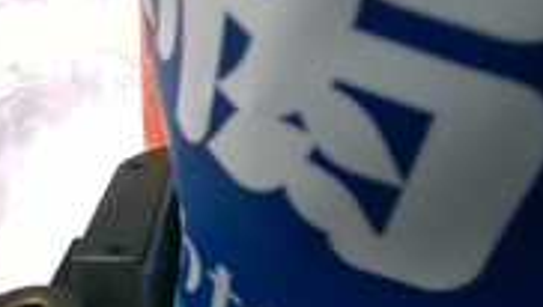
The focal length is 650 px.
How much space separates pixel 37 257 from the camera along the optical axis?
184 mm

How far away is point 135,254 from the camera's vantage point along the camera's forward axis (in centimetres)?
7.8

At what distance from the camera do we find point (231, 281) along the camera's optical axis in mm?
65

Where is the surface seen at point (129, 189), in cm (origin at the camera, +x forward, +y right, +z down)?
(9.4, -2.1, 0.5)

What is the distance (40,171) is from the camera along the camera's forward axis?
207 millimetres

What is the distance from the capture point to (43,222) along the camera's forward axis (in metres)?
0.194

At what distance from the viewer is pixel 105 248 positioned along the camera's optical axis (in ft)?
0.261

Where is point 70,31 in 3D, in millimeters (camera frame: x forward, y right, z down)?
(221, -69, -42)

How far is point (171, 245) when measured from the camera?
8.8 centimetres

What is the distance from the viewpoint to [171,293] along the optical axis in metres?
0.087
